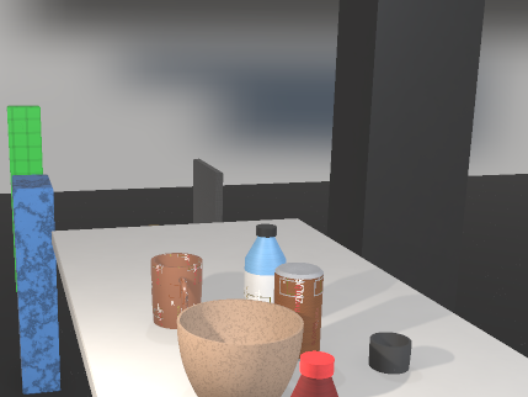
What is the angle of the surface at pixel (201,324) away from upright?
7°

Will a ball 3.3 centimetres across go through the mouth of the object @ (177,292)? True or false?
True

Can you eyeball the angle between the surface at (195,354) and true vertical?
6°

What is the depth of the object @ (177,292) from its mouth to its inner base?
9.0 centimetres

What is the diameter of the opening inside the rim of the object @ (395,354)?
4.7 centimetres

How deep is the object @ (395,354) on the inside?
3.2 centimetres

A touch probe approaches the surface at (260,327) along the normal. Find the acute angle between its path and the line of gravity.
81°

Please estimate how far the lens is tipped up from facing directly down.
78°

